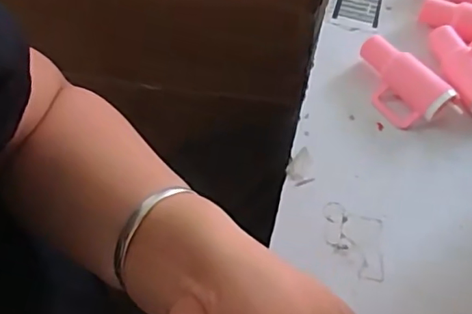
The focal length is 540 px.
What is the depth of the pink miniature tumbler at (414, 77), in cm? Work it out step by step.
Edge pixels: (359, 49), (437, 114)
True size: about 7.8 cm
Size in the image = sqrt((437 - 359)^2 + (114 - 49)^2) = 102 px
Depth = focal length * true size / size in the image = 540 * 7.8 / 102 = 41.3 cm
